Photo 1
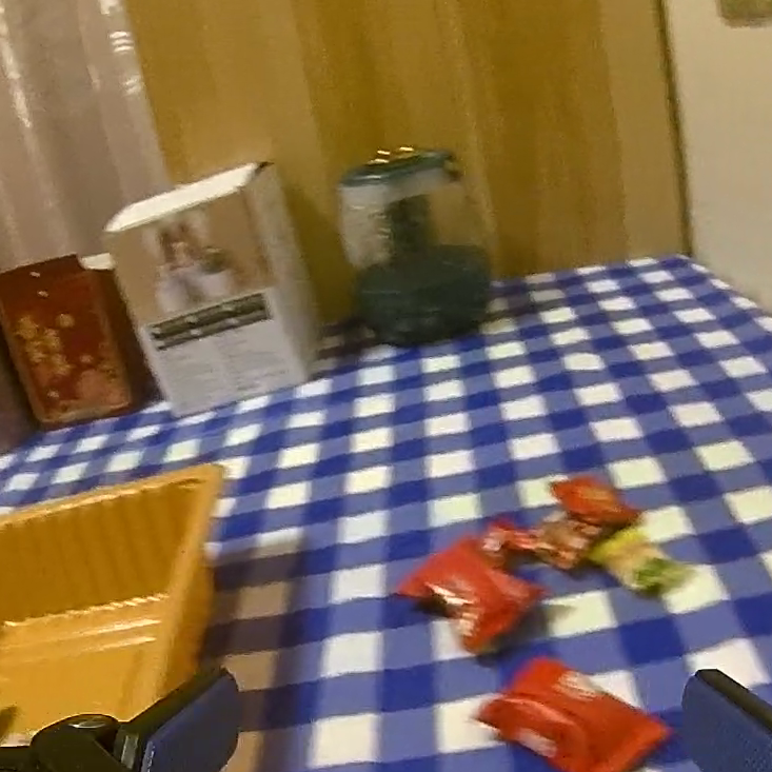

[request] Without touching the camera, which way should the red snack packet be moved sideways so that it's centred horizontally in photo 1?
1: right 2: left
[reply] 2
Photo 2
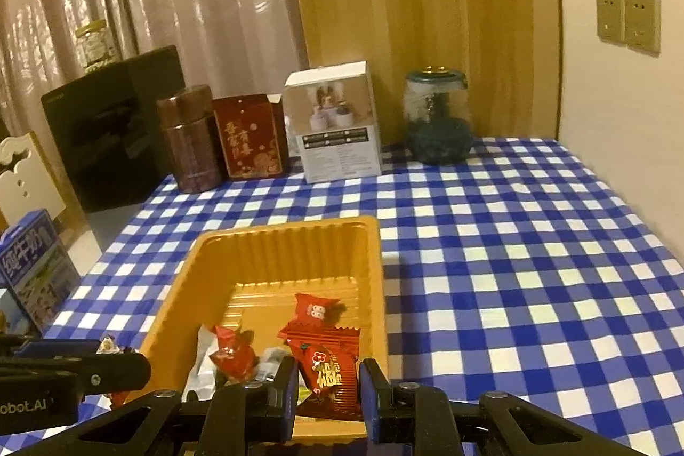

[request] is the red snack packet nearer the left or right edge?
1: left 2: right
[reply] 1
